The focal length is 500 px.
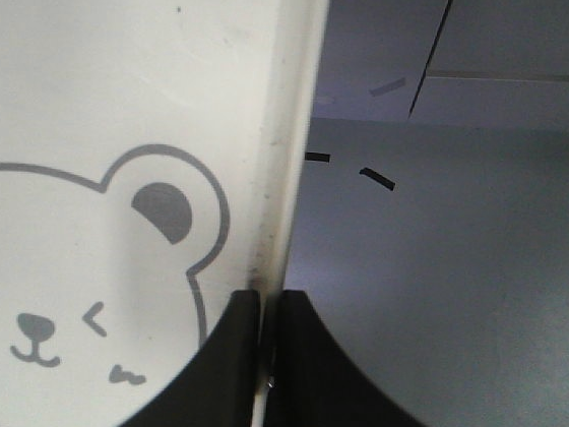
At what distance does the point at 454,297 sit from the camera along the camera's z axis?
1.040 m

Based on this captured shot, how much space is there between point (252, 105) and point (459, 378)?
1.038 m

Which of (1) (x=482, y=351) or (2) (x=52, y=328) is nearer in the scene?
(2) (x=52, y=328)

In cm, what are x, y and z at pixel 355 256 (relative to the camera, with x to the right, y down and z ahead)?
(14.7, 9.0, 105.6)

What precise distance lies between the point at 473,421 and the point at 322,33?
1.086 meters

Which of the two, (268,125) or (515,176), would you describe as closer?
(268,125)

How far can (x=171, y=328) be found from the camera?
0.460 ft

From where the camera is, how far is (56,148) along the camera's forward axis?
0.136m

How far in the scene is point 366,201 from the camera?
3.486 feet

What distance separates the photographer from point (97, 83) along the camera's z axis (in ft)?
0.431

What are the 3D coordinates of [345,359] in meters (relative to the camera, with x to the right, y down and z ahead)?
(0.010, 0.025, 0.086)

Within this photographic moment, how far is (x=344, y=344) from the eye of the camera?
1065 millimetres

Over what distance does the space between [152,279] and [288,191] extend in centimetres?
4.5

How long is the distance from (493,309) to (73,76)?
41.01 inches

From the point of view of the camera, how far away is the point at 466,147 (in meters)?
1.034

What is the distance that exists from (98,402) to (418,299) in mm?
963

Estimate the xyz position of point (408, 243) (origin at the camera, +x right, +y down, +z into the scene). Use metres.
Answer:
(0.257, 0.062, 1.050)

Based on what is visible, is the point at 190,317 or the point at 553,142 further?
the point at 553,142

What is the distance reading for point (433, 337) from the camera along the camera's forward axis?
40.90 inches

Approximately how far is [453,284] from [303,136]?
3.246 feet

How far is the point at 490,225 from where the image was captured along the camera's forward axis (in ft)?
3.405
